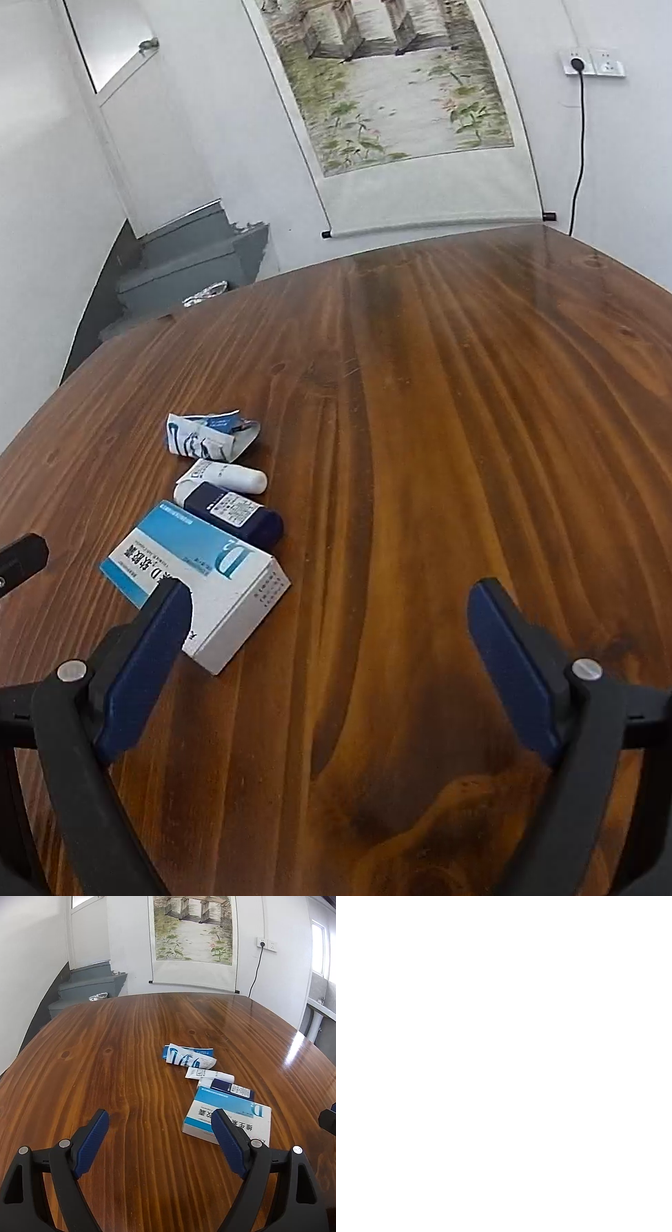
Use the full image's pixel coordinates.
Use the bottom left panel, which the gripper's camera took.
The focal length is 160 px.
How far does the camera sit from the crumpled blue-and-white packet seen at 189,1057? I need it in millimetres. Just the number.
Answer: 272
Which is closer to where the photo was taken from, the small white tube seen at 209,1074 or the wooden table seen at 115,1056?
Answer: small white tube
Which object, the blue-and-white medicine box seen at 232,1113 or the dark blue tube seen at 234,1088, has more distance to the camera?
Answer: dark blue tube
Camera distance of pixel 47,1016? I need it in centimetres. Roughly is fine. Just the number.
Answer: 142
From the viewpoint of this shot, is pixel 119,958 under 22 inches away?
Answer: no
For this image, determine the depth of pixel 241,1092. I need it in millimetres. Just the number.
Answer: 208
